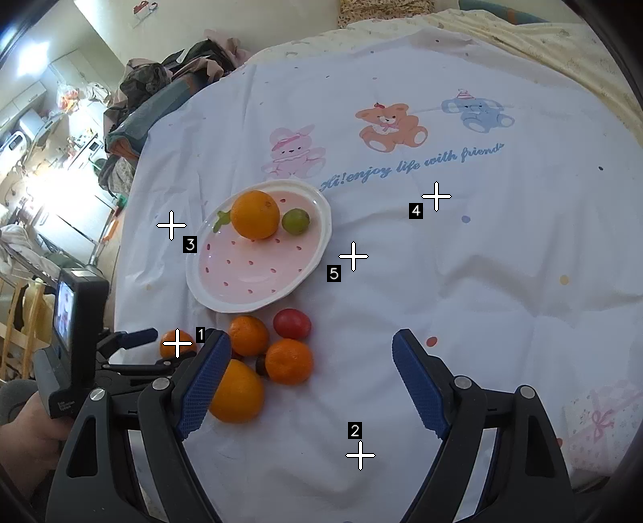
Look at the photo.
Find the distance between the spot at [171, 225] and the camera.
roughly 376 mm

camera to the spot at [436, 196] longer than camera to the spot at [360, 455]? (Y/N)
Y

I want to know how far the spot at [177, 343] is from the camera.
roughly 239 mm

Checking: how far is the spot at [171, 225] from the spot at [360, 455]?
roughly 421 mm

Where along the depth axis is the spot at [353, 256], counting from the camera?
roughly 254 mm

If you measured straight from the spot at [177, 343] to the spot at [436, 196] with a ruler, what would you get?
roughly 334 mm

